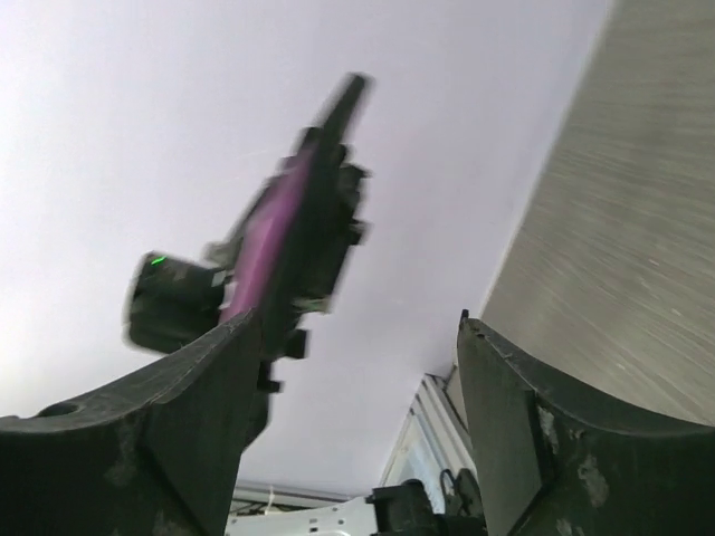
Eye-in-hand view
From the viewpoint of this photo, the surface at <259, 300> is 0.16 m away.
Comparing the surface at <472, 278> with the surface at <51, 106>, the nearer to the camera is the surface at <51, 106>.
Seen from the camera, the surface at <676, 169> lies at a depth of 0.44 m.
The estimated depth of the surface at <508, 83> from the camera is 0.69 m.
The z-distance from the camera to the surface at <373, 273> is 0.76 m.
